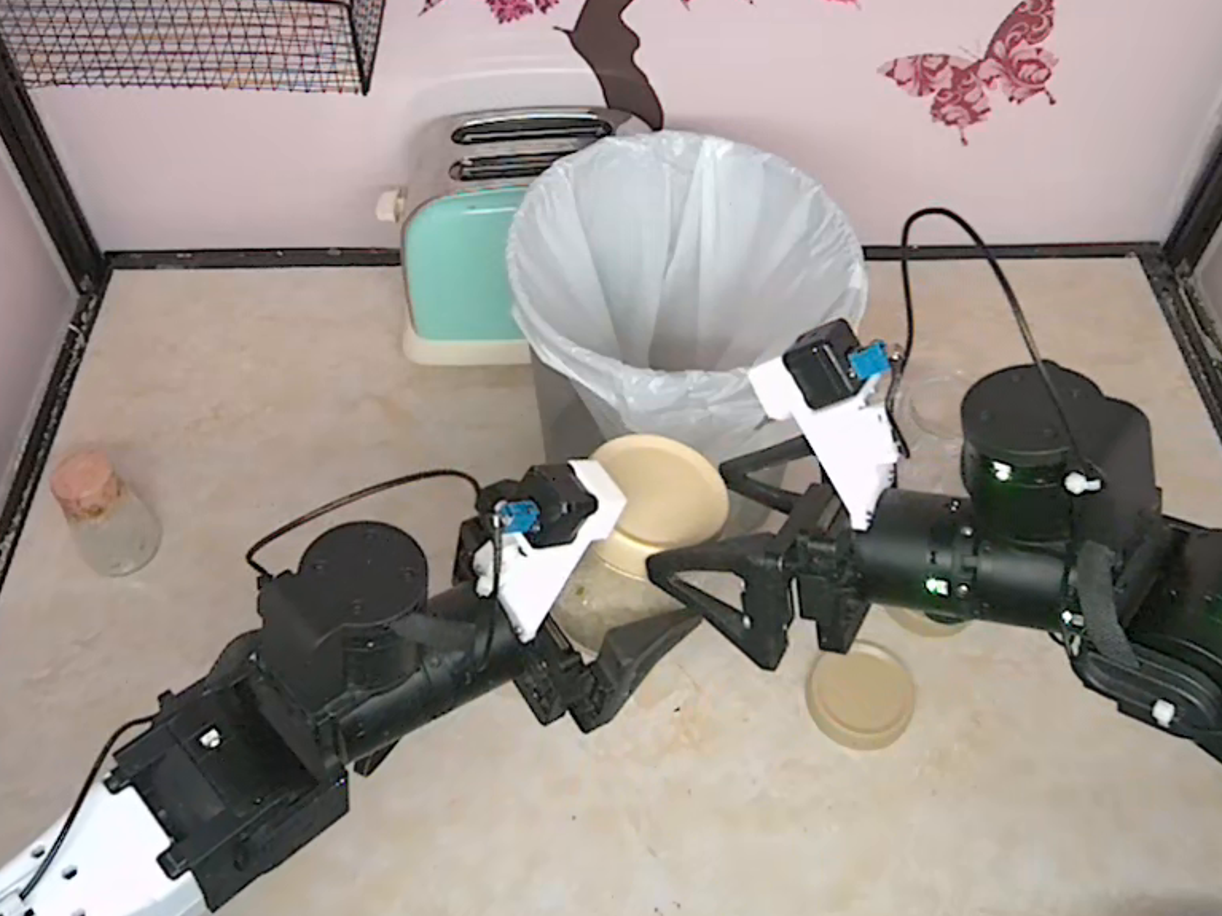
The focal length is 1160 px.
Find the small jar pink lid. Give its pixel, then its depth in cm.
(110, 520), 93.8 cm
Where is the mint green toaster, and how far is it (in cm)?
(458, 227), 102.5 cm
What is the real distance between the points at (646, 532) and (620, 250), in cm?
42.2
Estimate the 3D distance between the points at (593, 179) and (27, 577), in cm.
59.2
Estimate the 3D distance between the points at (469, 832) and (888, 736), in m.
0.329
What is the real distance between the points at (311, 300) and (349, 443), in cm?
20.2
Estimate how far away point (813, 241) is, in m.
0.893
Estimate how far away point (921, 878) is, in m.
0.841
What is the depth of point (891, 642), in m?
0.950
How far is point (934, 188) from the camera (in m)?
1.181
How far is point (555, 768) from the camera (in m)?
0.892
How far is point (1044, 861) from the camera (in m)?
0.849
